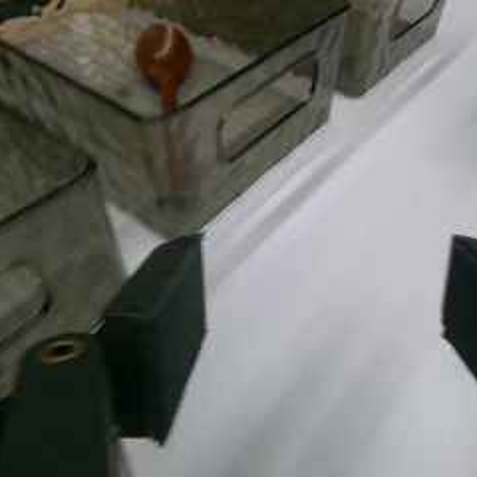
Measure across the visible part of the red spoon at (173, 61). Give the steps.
Actual size ≈ 3.8 cm
Edges: (146, 76), (192, 51)
Size in pixels = √((192 - 146)² + (76 - 51)²) = 52 px
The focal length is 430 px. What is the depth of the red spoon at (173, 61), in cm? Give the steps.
Depth = focal length × actual size / size in pixels = 430 × 3.8 / 52 = 31.4 cm
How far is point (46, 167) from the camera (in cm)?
17.7
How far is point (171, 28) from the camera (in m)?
0.310
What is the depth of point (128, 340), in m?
0.068
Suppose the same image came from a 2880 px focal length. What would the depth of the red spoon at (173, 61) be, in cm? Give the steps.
Depth = focal length × actual size / size in pixels = 2880 × 3.8 / 52 = 210.5 cm
